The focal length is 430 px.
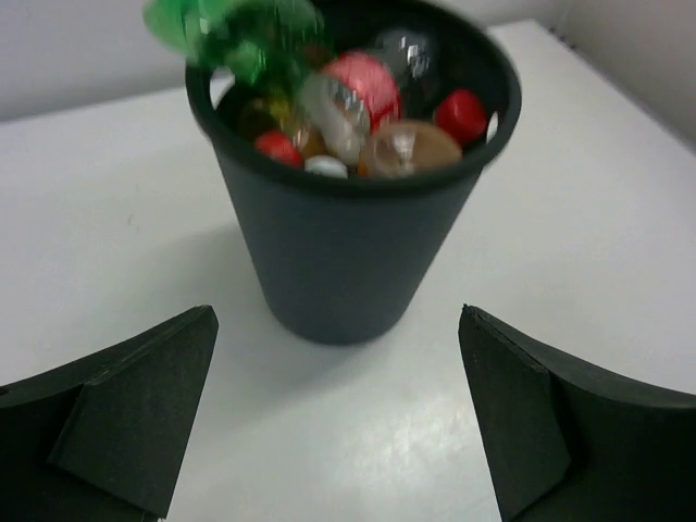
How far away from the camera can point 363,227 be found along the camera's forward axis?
0.790ft

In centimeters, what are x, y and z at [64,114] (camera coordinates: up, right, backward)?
(19.0, -37.3, -54.7)

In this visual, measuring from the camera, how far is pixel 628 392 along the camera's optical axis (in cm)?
7.3

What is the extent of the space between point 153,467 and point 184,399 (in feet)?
0.069

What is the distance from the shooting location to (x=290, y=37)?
0.765 ft

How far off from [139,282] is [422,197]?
1.070ft

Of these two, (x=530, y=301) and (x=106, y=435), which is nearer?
(x=106, y=435)

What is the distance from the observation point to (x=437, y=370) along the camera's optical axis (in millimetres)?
400

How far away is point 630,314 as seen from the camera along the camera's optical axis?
1.476ft

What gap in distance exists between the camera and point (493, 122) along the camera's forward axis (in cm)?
25.6

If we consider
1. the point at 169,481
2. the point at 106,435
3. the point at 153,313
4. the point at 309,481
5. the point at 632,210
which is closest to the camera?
the point at 106,435

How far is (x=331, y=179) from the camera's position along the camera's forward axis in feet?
0.663

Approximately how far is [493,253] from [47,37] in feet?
1.962

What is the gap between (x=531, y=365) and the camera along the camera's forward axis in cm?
9.0

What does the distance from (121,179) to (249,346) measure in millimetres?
264

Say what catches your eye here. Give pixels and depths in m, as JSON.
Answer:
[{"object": "bin", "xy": [348, 261], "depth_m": 0.275}, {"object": "red-labelled bottle", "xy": [364, 82], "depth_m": 0.251}, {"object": "green bottle", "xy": [234, 33], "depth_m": 0.212}]

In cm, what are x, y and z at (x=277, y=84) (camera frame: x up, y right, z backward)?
(10.5, -4.4, -25.2)

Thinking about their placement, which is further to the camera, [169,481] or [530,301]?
[530,301]
